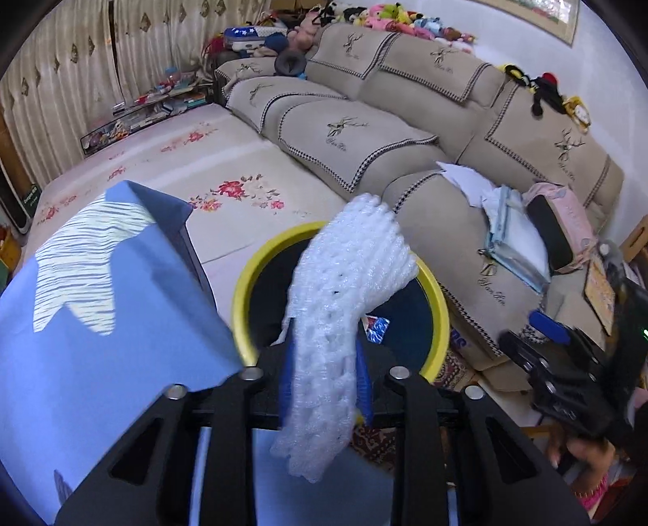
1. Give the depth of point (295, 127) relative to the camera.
Close to 102.1cm.
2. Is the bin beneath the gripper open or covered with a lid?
The bin is open, with no lid on it.
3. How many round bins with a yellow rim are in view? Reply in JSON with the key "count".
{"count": 1}
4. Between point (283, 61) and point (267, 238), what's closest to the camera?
point (267, 238)
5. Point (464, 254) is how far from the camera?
65.3cm, roughly.
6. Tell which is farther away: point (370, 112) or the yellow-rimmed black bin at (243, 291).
point (370, 112)
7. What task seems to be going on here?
Throwing bubble wrap into a bin
